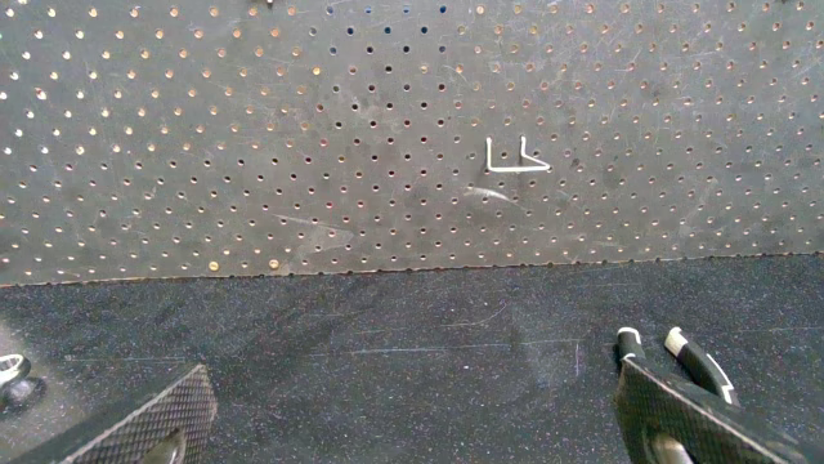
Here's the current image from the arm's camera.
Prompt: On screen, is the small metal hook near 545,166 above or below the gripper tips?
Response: above

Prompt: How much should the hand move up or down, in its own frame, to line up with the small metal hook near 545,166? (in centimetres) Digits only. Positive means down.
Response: 2.9

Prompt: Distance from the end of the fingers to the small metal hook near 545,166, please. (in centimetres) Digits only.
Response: 28.1

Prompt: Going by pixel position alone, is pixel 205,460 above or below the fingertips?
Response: below

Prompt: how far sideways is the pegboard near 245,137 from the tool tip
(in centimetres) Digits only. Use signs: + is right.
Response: -13.6

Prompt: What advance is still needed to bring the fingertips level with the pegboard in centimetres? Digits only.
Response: 23.9

